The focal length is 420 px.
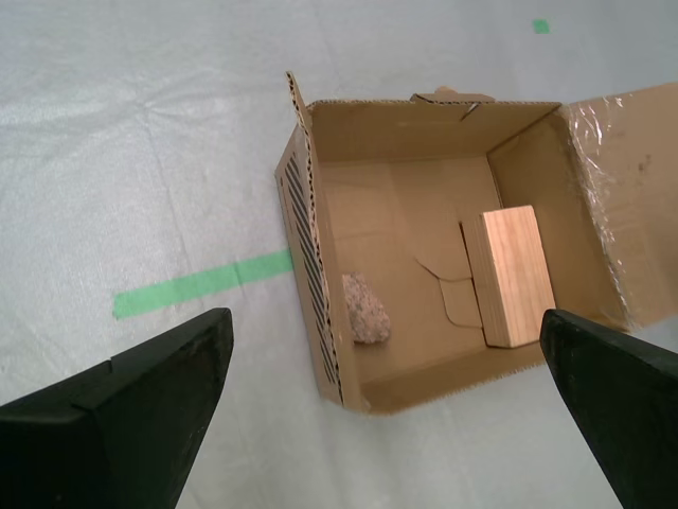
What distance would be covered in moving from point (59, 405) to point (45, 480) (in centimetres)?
1.1

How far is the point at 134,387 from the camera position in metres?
0.066

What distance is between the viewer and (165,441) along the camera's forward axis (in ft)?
0.247

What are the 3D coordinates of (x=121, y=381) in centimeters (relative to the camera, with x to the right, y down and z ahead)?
(-3.6, 2.0, 6.6)

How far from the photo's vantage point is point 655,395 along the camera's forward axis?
0.234ft

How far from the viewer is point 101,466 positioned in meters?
0.059

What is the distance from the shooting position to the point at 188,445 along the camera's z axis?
8.4 cm

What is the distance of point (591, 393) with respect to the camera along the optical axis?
87mm

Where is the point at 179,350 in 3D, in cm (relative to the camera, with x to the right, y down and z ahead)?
(-3.2, 1.8, 7.9)

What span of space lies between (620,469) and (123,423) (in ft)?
0.296

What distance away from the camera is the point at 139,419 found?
0.067 meters

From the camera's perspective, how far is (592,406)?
0.284ft

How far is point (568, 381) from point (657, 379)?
25 millimetres

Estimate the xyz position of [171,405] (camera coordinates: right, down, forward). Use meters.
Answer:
(-0.033, 0.027, 0.077)

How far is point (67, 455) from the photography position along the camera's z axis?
5.3 cm
